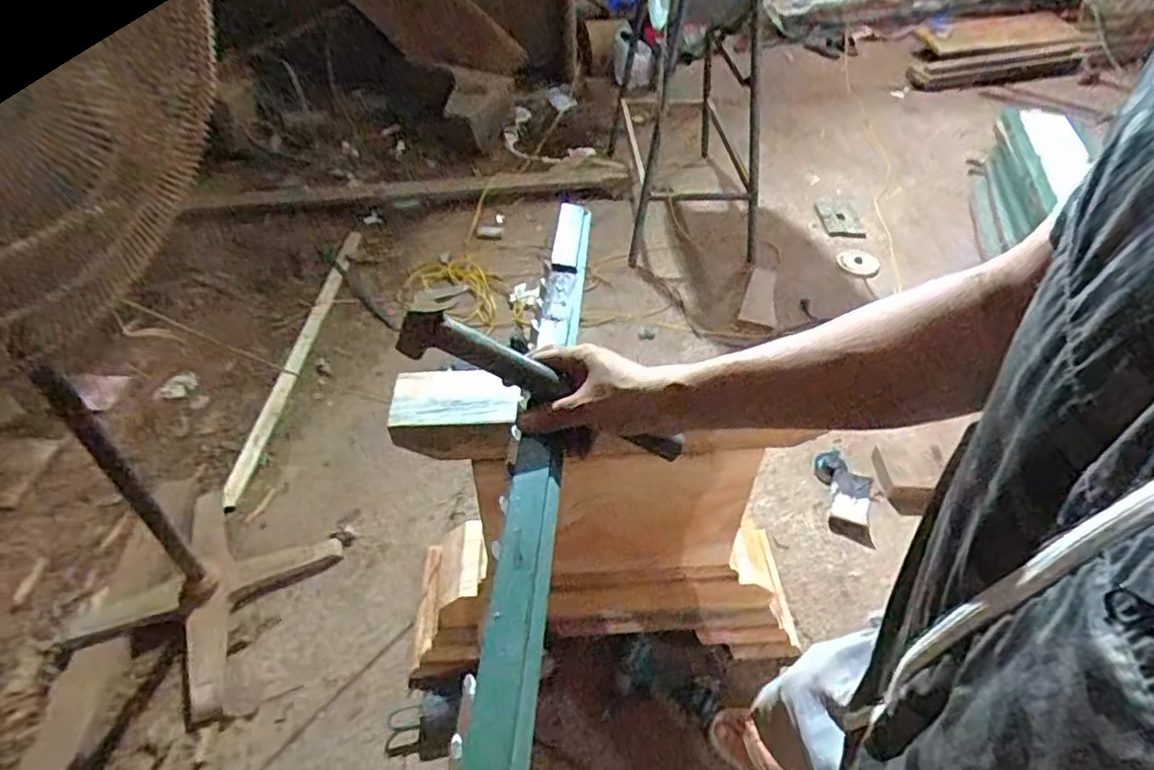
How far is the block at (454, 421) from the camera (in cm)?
97.5
